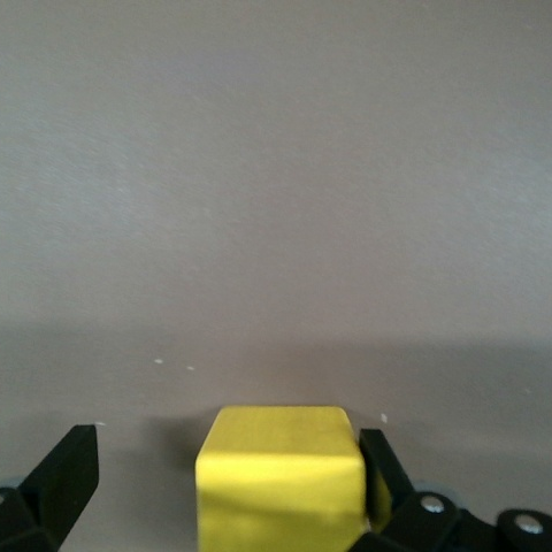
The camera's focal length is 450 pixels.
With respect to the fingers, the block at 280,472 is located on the right.
